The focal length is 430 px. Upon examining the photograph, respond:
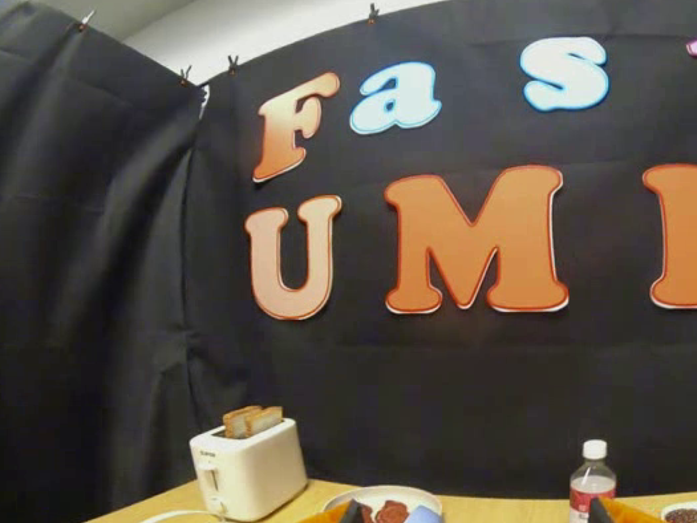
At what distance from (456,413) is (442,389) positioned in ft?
0.19

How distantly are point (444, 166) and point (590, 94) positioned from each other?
13.02 inches

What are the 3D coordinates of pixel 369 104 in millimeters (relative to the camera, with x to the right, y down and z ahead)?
(25, -412, 941)

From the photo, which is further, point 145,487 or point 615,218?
point 145,487

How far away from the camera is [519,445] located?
0.66 m

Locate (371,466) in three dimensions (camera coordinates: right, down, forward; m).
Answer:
(0.026, 0.487, 0.822)

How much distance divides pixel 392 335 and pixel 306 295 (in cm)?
23.1

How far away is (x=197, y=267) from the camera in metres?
1.17

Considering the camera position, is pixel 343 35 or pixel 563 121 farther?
pixel 343 35

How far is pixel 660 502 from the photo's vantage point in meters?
0.44

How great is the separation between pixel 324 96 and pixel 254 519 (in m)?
1.02

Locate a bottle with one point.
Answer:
(590, 493)

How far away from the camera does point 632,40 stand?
25.44 inches

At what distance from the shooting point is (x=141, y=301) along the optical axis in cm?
111.2

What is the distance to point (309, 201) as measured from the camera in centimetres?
97.8

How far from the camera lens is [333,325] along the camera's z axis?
2.964 feet

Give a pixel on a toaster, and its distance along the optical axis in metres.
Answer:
[248, 467], 0.604 metres

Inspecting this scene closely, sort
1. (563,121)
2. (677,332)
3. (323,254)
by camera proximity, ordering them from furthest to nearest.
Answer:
(323,254) > (563,121) > (677,332)

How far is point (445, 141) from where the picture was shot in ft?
2.70
